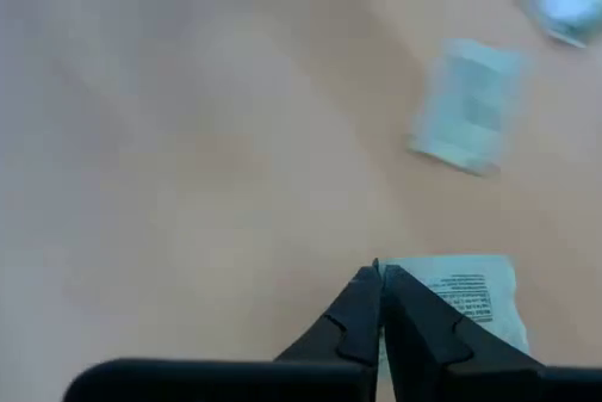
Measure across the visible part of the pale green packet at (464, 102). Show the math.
Physical size ≈ 3.0 cm
Edges: (429, 91), (508, 117)
Apparent size = √((508 - 429)² + (117 - 91)²) = 83 px
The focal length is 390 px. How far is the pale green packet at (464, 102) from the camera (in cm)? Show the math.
Depth = focal length · physical size / apparent size = 390 · 3.0 / 83 = 14.1 cm
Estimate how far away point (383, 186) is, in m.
0.13
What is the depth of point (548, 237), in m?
0.12
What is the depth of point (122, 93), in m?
0.15
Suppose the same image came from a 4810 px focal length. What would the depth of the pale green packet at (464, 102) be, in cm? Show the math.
Depth = focal length · physical size / apparent size = 4810 · 3.0 / 83 = 173.9 cm
